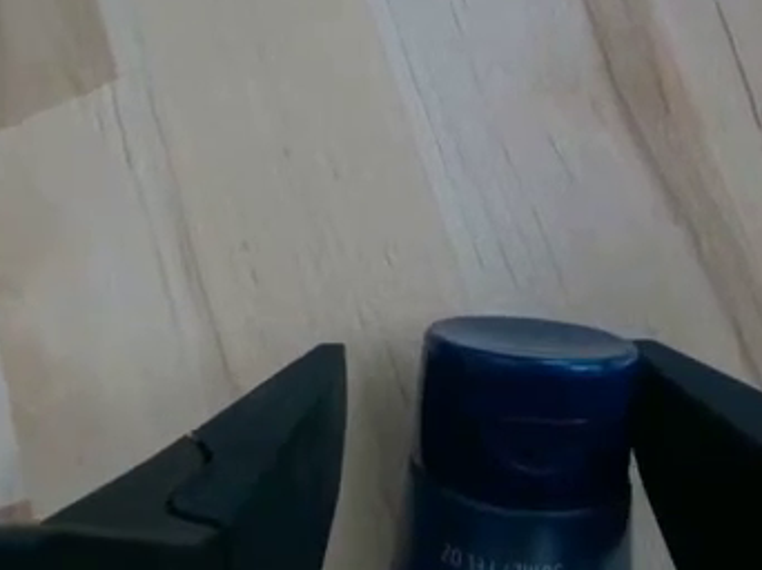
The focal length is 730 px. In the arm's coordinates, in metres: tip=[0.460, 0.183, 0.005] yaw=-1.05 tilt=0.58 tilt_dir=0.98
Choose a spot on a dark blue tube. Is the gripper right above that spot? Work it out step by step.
Dark blue tube: pixel (515, 455)
Where the gripper would land: (499, 365)
Offset right in the image: about 0.006 m
Offset up in the image: about -0.010 m
Image right, in the arm's axes = (cos(yaw), sin(yaw)) = (cos(-1.05), sin(-1.05)) = (0.498, -0.867)
Image up, in the arm's axes = (-sin(yaw), cos(yaw)) = (0.867, 0.498)
Move = offset right * image right + offset up * image up = 0.006 * (0.498, -0.867) + (-0.010) * (0.867, 0.498) = (-0.006, -0.010) m
Goal = tip + move = (0.460, 0.183) + (-0.006, -0.010) = (0.454, 0.173) m
Length of the move = sqrt((-0.006)^2 + (-0.010)^2) = 0.012 m
Lined up (within 0.02 m)? 0.012 < 0.02, so yes
